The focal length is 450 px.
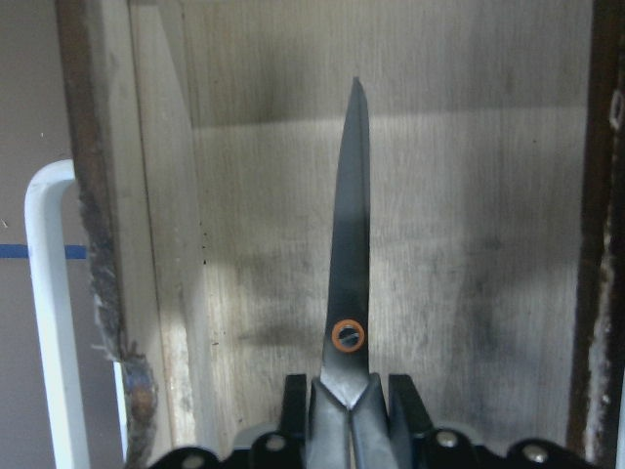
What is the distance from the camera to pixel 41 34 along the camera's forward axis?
299 millimetres

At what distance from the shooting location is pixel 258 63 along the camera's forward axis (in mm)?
196

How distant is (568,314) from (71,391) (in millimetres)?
221

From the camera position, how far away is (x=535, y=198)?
0.207m

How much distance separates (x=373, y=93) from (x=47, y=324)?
16.1 cm

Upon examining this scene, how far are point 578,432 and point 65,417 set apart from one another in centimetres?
18.1

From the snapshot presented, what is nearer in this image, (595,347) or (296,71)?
(595,347)

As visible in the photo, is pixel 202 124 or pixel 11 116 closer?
pixel 202 124

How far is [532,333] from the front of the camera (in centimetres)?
21.6

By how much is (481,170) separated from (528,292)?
62 mm

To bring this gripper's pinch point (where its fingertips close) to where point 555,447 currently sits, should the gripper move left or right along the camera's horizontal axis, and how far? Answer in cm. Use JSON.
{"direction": "right", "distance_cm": 4.4}

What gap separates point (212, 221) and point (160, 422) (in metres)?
0.085

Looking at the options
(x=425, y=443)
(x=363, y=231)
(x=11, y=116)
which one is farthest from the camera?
(x=11, y=116)

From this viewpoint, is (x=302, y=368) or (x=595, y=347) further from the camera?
(x=302, y=368)

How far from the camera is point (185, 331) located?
174mm

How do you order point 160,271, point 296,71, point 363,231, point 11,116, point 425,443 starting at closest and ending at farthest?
1. point 425,443
2. point 363,231
3. point 160,271
4. point 296,71
5. point 11,116

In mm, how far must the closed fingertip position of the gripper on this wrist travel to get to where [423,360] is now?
69

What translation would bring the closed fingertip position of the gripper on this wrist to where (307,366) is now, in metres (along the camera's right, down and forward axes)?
(-0.015, 0.004, 0.055)

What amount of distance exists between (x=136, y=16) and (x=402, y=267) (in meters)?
0.147

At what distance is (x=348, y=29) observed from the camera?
0.638 ft

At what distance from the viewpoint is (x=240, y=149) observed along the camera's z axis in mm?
201

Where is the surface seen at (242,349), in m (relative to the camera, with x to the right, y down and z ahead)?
(-0.033, 0.053, 0.213)

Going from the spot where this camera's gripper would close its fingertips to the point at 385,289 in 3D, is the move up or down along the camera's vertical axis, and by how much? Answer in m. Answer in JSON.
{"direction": "up", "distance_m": 0.033}

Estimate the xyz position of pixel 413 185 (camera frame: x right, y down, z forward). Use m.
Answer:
(0.045, -0.023, 0.205)

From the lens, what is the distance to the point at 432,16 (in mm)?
195

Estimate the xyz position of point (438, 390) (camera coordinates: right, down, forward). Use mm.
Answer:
(60, 75, 219)

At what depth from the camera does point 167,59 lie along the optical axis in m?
0.168
